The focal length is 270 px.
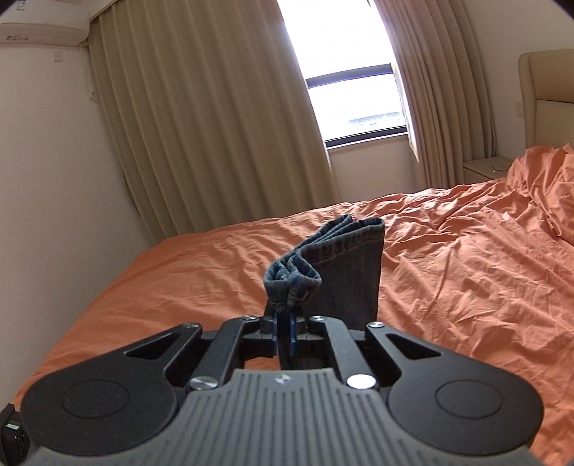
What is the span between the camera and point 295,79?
52.18 inches

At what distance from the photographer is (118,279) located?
3.258 ft

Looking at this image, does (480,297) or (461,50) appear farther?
(461,50)

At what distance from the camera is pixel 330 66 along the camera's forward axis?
144.1 cm

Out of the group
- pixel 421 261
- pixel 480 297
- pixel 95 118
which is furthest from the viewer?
pixel 95 118

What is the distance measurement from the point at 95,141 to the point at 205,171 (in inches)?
35.46

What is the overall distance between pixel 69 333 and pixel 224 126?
1.365 metres

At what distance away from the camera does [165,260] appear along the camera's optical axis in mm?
1028

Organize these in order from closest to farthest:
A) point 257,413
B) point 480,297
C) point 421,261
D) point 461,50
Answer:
point 257,413, point 480,297, point 421,261, point 461,50

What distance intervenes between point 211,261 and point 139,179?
4.166ft

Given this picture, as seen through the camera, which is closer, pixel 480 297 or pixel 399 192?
pixel 480 297

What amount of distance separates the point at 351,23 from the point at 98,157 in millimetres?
1957

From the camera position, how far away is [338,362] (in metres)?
0.065

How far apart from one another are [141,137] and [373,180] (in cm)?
164.2

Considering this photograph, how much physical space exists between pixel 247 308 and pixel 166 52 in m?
1.722

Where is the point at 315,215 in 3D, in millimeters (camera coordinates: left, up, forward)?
(-119, 103, 1030)

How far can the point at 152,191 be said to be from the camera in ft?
5.791

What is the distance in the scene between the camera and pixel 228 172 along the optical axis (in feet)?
5.381

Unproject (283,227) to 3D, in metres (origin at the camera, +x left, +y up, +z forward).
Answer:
(0.004, 0.056, 1.007)

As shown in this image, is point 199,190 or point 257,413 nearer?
point 257,413

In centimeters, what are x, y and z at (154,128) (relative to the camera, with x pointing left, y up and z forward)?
(90.2, 78.7, 157.7)

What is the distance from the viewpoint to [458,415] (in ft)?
0.128

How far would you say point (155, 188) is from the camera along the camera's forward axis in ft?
5.775
